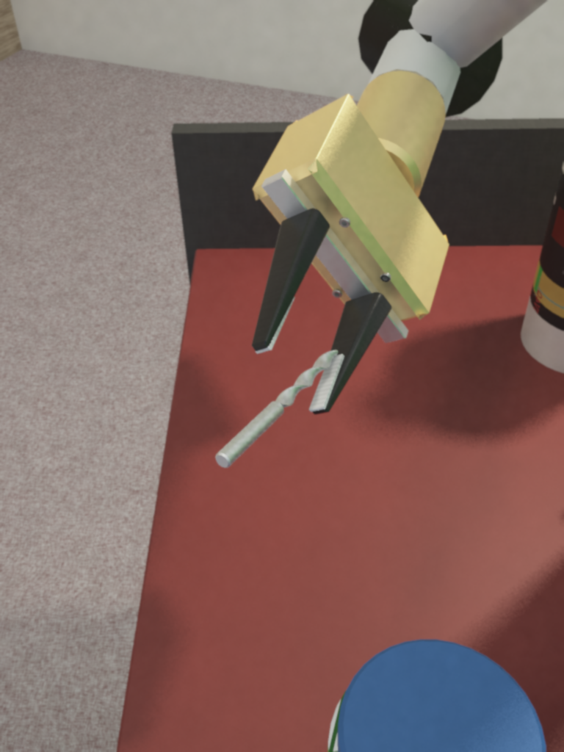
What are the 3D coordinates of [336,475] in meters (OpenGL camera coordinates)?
(0.039, -0.071, -0.550)

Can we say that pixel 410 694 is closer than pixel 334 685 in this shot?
Yes

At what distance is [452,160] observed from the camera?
0.697 meters

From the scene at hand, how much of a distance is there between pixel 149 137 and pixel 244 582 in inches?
109.92

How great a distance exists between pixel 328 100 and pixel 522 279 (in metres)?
2.740

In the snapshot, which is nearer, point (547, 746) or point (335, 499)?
point (547, 746)

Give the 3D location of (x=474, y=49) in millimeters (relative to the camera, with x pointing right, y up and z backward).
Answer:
(106, 179, -423)

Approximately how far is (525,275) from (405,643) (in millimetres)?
479

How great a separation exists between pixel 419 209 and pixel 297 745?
11.37 inches

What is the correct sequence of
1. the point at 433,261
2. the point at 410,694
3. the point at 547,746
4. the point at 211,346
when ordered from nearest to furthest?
the point at 410,694 < the point at 433,261 < the point at 547,746 < the point at 211,346

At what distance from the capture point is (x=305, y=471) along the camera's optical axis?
0.553 meters

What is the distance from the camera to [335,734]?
31.8 centimetres

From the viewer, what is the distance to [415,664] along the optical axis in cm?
32.2

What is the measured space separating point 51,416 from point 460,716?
5.671 feet

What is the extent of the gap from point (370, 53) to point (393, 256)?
0.192 metres

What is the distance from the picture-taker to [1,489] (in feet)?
5.717

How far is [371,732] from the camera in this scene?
11.88 inches

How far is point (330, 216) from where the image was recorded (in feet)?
1.105

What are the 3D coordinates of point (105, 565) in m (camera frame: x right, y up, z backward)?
(-0.365, -0.391, -1.591)

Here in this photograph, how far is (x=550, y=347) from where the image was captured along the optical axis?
0.617 meters

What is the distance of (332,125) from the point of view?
0.336 meters

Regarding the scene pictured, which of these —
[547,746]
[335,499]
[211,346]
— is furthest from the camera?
[211,346]

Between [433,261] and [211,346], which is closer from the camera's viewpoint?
[433,261]
